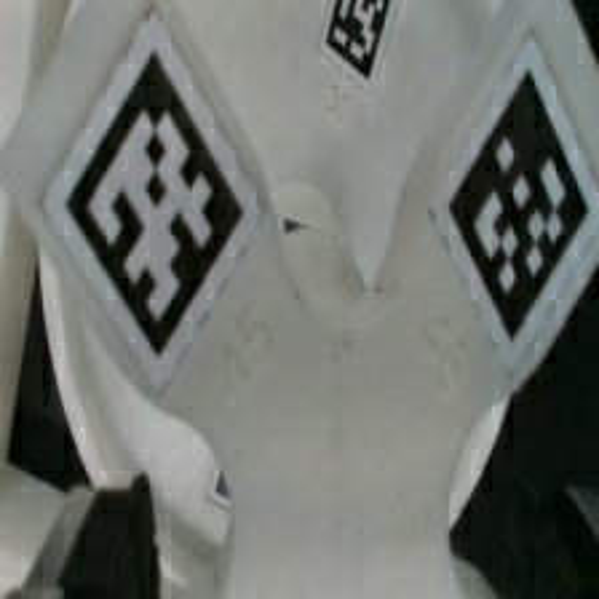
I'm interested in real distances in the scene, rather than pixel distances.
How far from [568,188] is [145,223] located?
0.074m

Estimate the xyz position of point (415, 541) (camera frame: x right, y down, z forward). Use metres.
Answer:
(0.022, 0.027, 0.083)

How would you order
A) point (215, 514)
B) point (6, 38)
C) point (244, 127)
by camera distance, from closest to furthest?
point (6, 38) < point (244, 127) < point (215, 514)

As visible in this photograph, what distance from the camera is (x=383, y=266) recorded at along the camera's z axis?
78 millimetres

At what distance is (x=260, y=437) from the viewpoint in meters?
0.077

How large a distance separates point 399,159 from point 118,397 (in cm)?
14.1

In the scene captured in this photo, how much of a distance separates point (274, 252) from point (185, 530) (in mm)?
156

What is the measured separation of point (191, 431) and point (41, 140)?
0.140m

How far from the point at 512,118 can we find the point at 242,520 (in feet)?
0.207

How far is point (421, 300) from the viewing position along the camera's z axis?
2.99 inches

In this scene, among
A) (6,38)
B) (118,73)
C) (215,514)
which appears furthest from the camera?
(215,514)

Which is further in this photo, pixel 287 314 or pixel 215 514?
pixel 215 514

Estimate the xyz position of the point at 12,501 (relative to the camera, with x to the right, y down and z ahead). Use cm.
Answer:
(-12.8, 5.1, 18.5)

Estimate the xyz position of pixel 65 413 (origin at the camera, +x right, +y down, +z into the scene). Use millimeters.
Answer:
(-109, 31, 195)

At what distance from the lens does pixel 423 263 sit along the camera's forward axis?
75 mm

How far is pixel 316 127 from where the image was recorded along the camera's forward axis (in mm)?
183

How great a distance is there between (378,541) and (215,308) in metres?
0.040

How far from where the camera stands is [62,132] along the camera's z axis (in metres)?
0.069

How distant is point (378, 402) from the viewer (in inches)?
3.07

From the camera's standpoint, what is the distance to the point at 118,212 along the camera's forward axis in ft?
0.232

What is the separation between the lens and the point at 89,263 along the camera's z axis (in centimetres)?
7.2

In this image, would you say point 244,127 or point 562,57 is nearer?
point 562,57

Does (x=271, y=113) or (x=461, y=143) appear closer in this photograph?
(x=461, y=143)
